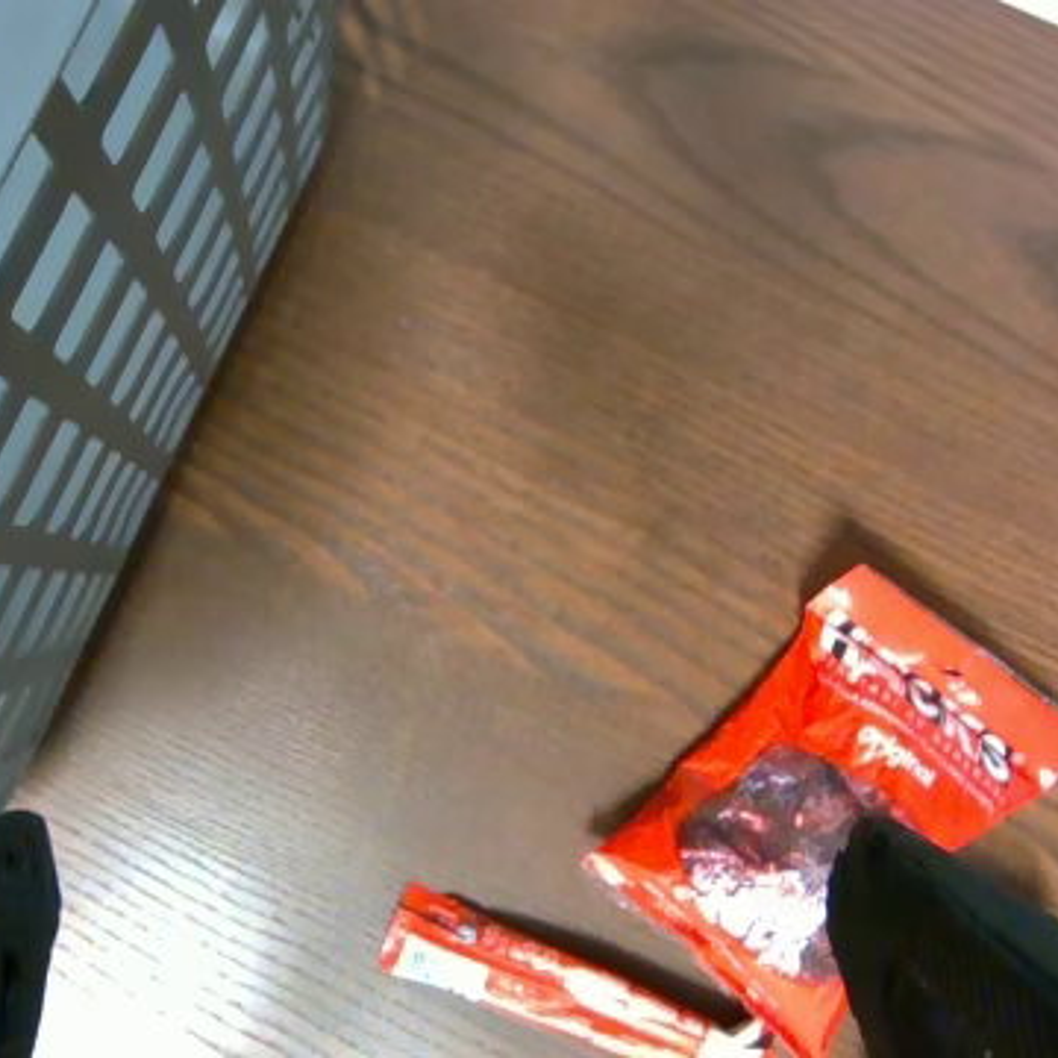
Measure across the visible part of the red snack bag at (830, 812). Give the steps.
Actual size ≈ 15.4 cm
Edges: (703, 959), (975, 647)
Size in pixels = √((975 - 703)² + (959 - 647)²) = 414 px
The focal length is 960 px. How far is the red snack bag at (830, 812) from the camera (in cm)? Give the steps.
Distance from the camera = focal length × actual size / size in pixels = 960 × 15.4 / 414 = 35.7 cm
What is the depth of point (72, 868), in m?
0.366
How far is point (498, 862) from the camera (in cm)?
37.0
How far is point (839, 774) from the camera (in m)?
0.349
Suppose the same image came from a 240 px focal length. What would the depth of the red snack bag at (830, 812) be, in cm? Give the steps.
Distance from the camera = focal length × actual size / size in pixels = 240 × 15.4 / 414 = 8.9 cm
